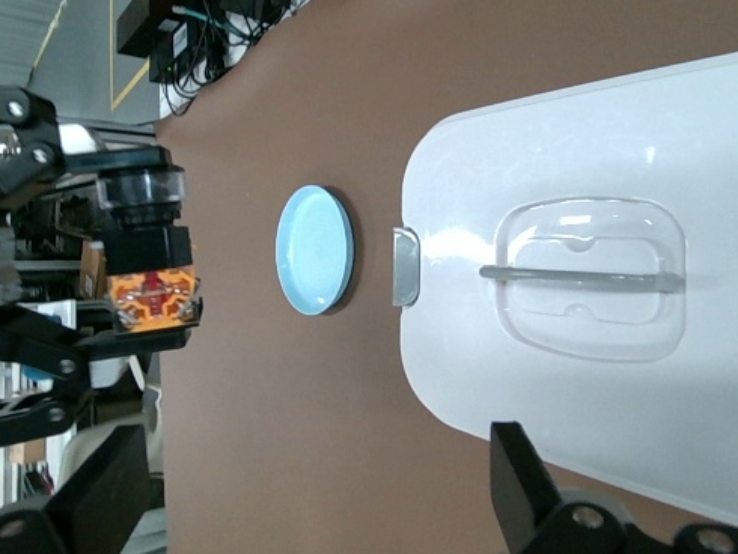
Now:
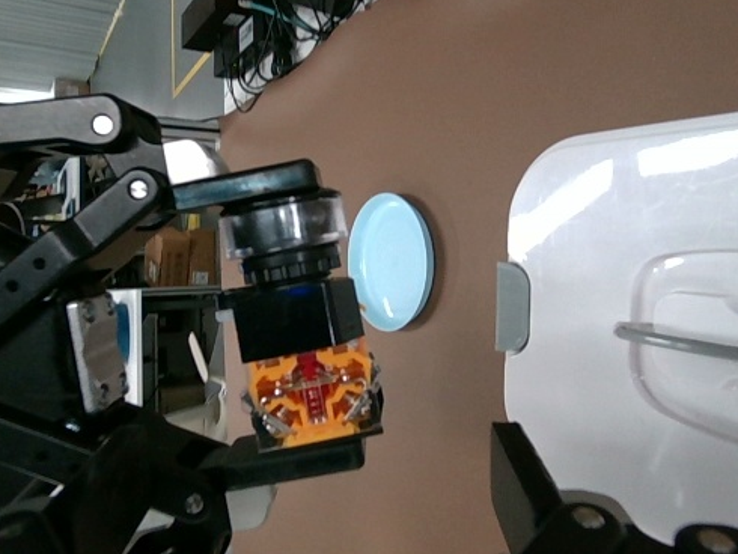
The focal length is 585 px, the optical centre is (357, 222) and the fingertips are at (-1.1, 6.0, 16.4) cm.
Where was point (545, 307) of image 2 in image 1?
[431, 263]
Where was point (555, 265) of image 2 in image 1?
[438, 225]
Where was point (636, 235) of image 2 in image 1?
[499, 193]
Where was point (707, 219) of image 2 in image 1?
[549, 174]
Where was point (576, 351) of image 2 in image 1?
[455, 298]
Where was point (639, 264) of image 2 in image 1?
[501, 217]
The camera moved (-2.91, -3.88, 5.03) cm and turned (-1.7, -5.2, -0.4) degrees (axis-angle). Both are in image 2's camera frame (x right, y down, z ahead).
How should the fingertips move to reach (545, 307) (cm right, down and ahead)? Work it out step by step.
Match in image 1: (431, 263)
Lens distortion: small
Without the rotation = (431, 263) rotated by (1.7, 5.2, 0.4) degrees = (485, 247)
Shift in x = 485 − 545 = -60 px
Pixels from centre = 485 − 357 = 128 px
Depth = (focal length × move right − pixels from centre × move ahead) ÷ shift = (585 × (-2.91) − 128 × 5.03) ÷ (-60) = (-1702.35 − 643.84) ÷ (-60) = -2346.19 ÷ (-60) = 39.1 cm
Right of the camera = (x − centre x) × depth ÷ focal length = (545 − 357) × 39.1 ÷ 585 = 12.6 cm
Down from the camera = (y − centre y) × depth ÷ focal length = (307 − 222) × 39.1 ÷ 585 = 5.7 cm
Offset = (right, down, depth) − fingertips = (12.6, 5.7, 39.1) − (-1.1, 6.0, 16.4) = (13.7, -0.3, 22.7) cm
If I closed now, would that point be between the fingertips? no
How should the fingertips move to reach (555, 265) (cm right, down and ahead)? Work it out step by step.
Match in image 1: (438, 225)
Lens distortion: small
Without the rotation = (438, 225) rotated by (1.7, 5.2, 0.4) degrees = (493, 208)
Shift in x = 493 − 555 = -62 px
Pixels from centre = 493 − 357 = 136 px
Depth = (focal length × move right − pixels from centre × move ahead) ÷ shift = (585 × (-2.91) − 136 × 5.03) ÷ (-62) = (-1702.35 − 684.08) ÷ (-62) = -2386.43 ÷ (-62) = 38.5 cm
Right of the camera = (x − centre x) × depth ÷ focal length = (555 − 357) × 38.5 ÷ 585 = 13.0 cm
Down from the camera = (y − centre y) × depth ÷ focal length = (265 − 222) × 38.5 ÷ 585 = 2.8 cm
Offset = (right, down, depth) − fingertips = (13.0, 2.8, 38.5) − (-1.1, 6.0, 16.4) = (14.1, -3.2, 22.1) cm
If I closed now, would that point be between the fingertips? no
